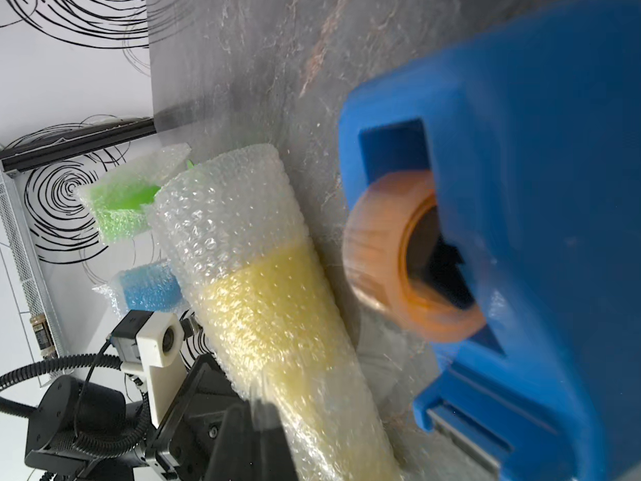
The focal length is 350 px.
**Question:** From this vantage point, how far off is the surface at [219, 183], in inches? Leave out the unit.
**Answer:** 8.4

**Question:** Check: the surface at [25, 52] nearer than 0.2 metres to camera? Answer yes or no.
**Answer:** no

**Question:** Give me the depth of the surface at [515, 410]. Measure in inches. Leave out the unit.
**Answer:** 4.3

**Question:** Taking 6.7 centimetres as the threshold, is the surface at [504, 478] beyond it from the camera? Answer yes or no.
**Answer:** yes

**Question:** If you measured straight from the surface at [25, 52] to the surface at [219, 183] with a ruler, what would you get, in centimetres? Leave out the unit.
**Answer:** 58.9

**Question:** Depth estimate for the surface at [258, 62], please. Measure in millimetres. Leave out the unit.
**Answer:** 241

